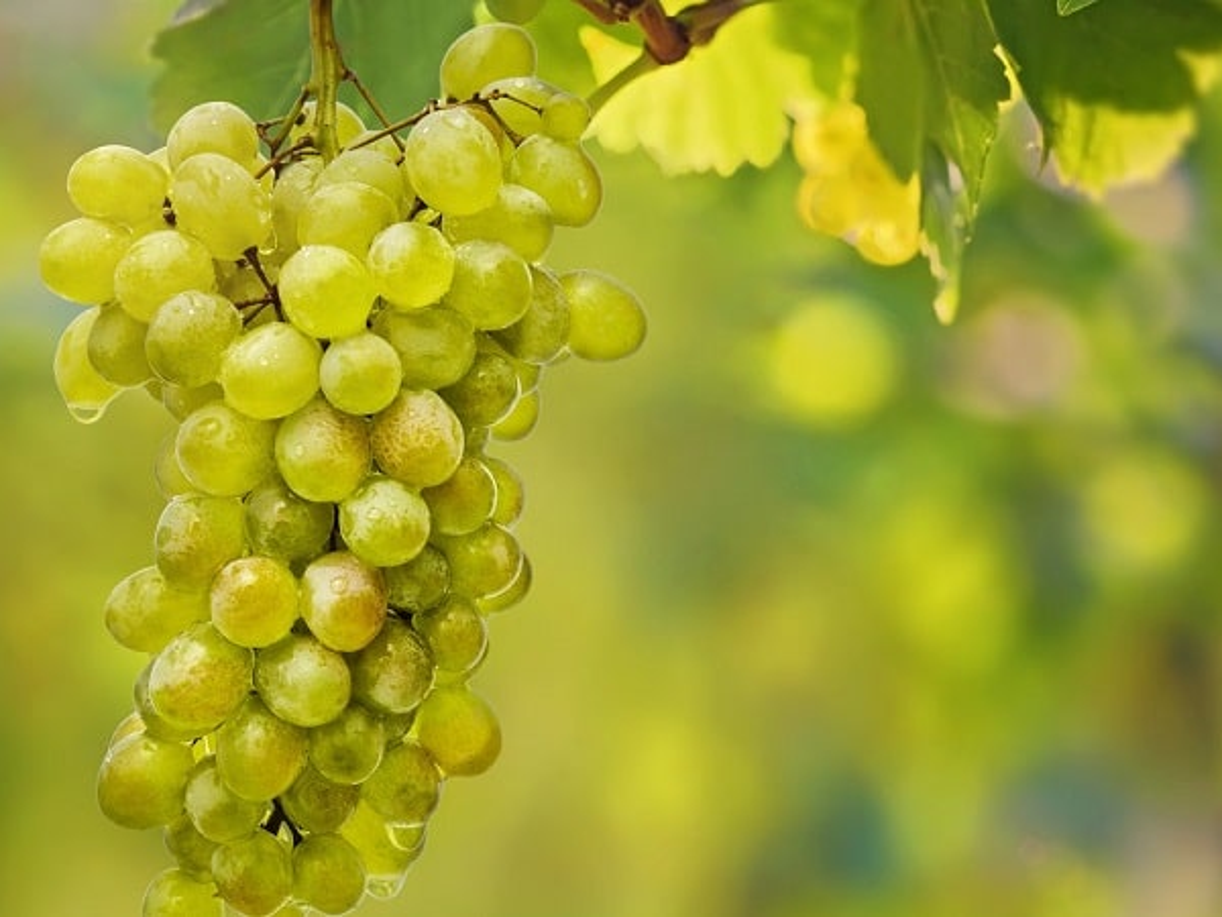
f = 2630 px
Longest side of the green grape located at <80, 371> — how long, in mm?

19

